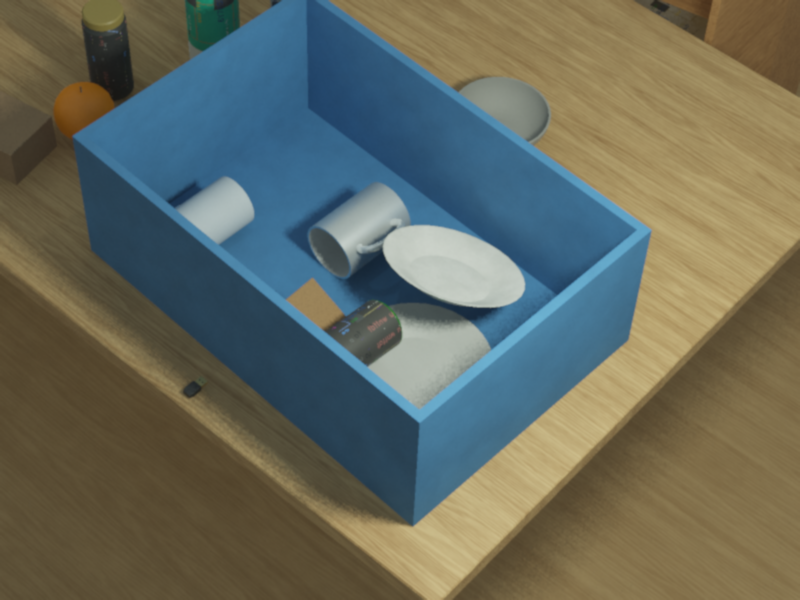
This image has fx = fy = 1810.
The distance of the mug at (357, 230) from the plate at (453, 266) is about 0.13 m.
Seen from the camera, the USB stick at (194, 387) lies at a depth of 2.27 m.
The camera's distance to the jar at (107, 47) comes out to 2.49 m.
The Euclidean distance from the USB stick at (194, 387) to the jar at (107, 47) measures 0.53 m.
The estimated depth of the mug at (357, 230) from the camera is 2.34 m.
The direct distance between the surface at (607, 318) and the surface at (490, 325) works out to 0.18 m.
